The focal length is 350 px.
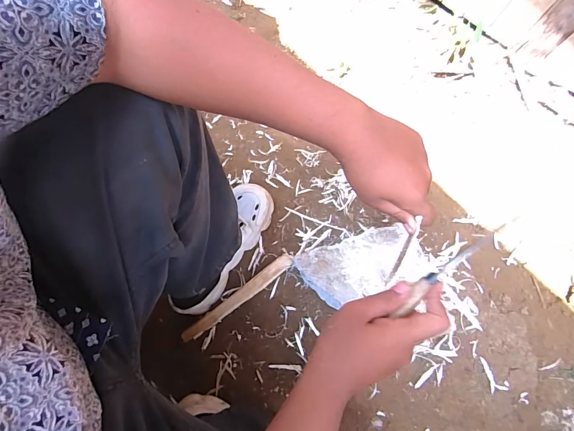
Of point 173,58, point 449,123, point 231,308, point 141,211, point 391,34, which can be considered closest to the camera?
point 173,58

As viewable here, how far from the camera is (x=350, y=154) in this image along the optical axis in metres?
0.337

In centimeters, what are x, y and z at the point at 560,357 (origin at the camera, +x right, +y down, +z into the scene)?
(58.0, 30.1, 73.6)

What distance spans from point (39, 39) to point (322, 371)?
12.59 inches

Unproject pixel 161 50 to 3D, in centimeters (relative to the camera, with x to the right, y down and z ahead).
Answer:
(-9.0, -11.8, 24.9)

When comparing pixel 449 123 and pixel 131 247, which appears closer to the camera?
pixel 131 247

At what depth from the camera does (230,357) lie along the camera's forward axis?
0.709m

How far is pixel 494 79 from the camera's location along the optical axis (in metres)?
1.057

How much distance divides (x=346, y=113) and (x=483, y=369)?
0.608 meters

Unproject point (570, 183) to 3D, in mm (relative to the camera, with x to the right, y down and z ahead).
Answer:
(787, -90, 966)

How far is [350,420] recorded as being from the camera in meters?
0.669

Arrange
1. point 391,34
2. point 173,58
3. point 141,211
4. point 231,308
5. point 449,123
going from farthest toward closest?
point 391,34 → point 449,123 → point 231,308 → point 141,211 → point 173,58

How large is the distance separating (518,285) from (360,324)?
0.607m

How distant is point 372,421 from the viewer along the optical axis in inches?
25.99

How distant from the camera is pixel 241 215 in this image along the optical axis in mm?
660

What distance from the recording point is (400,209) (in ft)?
1.216

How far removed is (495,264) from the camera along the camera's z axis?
0.777 m

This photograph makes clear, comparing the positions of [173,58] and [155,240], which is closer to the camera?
[173,58]

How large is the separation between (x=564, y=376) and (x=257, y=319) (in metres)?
0.658

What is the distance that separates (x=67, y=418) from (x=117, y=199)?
184 mm

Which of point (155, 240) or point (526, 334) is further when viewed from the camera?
point (526, 334)

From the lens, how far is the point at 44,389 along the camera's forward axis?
208mm

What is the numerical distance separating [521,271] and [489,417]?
1.076 feet
